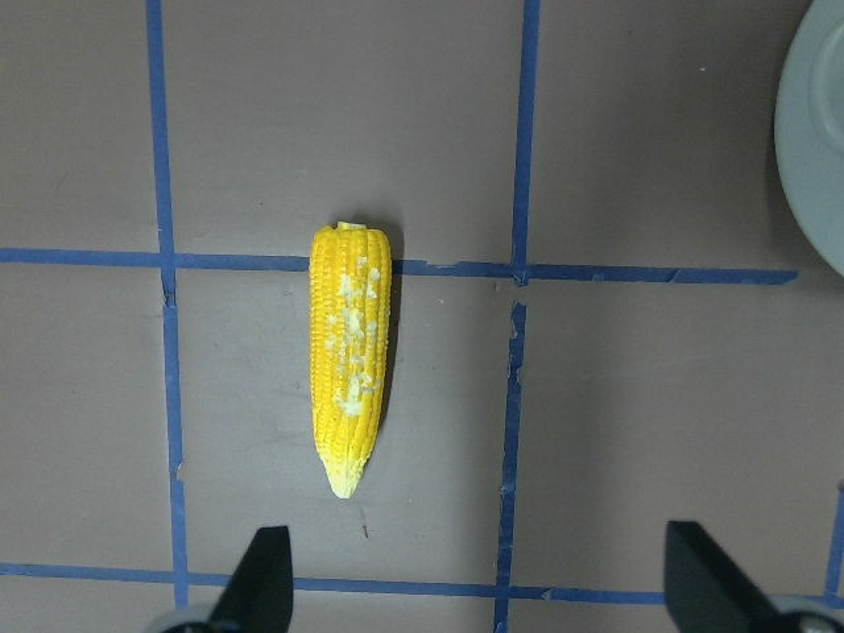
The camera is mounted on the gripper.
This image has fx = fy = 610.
- the corn longest dimension: 18.1 centimeters
- lens-to-corn distance: 36.7 centimeters
- breadth of the corn: 4.7 centimeters
